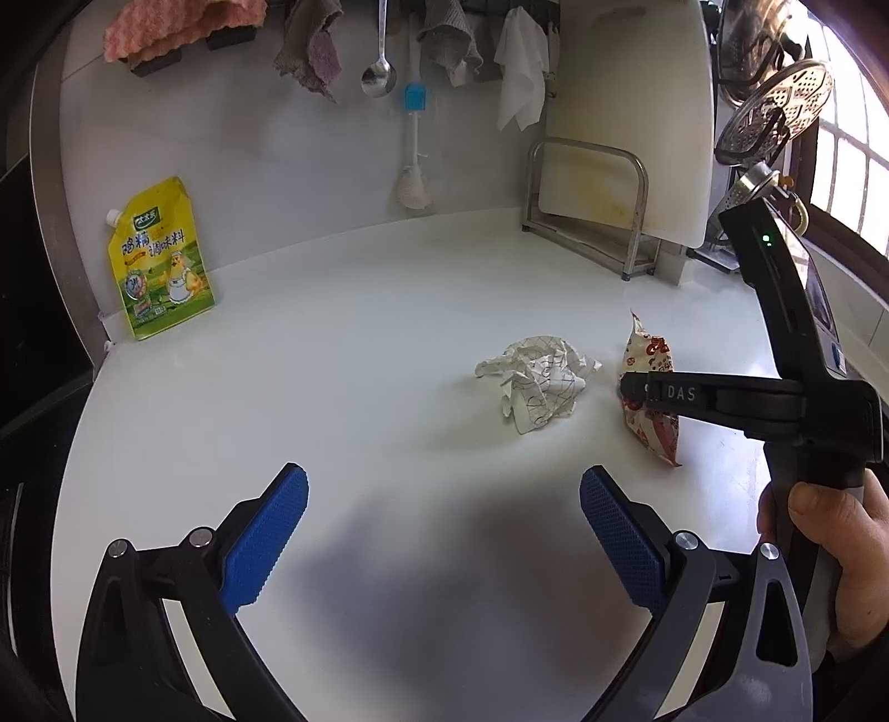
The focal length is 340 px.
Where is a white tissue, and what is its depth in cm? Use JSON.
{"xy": [544, 372], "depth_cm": 18.3}
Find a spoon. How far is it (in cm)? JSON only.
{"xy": [381, 86], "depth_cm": 28.3}
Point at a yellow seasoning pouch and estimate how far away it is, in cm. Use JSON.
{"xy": [171, 251], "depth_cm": 28.6}
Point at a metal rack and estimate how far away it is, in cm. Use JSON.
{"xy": [625, 251], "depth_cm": 40.1}
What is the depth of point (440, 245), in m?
0.467
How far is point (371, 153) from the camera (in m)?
0.366
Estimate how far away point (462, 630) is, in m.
0.117
